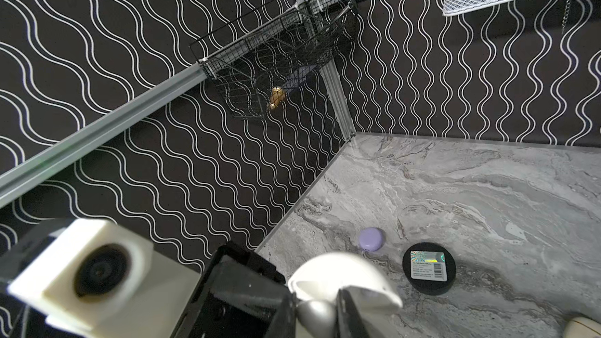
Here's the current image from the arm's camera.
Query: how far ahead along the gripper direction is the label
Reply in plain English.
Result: Estimated 21 centimeters.
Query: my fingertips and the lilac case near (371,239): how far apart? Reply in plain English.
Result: 40 centimeters in a straight line.
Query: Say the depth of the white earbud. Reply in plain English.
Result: Close to 9 centimeters.
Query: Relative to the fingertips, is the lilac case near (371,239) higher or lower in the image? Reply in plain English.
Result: The lilac case near (371,239) is higher in the image.
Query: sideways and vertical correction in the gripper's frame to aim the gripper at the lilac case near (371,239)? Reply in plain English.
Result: It's 11 centimeters to the right and 23 centimeters down in the gripper's frame.
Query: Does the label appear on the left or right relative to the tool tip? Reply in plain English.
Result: Right.
